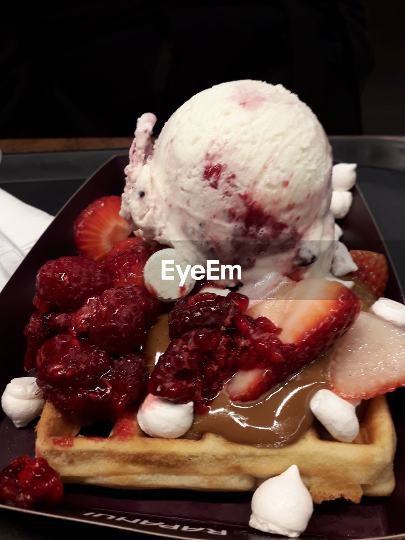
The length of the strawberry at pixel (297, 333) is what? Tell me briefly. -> Somewhere around 5 centimetres.
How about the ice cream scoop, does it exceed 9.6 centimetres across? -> no
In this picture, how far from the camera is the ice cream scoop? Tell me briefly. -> 23 centimetres, roughly.
